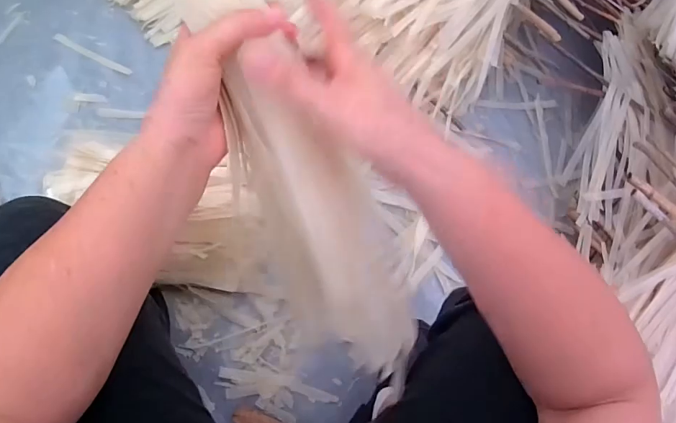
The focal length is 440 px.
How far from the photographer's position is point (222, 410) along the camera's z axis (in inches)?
25.62

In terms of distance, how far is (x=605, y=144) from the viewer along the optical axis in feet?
2.71

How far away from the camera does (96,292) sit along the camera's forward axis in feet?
0.68

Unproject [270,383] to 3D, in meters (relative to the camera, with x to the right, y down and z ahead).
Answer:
(-0.109, 0.284, 0.690)

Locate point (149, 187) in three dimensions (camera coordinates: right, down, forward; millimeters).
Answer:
(-106, -15, 235)

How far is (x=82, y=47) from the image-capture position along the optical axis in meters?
0.81

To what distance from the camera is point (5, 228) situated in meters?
0.25

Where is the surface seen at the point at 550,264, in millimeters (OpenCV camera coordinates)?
(127, 29, 239)

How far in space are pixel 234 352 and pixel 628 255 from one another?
2.620 ft

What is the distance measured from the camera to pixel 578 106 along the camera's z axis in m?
1.05

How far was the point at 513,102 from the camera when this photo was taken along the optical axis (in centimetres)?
98.3

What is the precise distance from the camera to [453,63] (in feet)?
2.83

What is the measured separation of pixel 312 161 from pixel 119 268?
135mm

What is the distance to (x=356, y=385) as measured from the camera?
70.6 centimetres
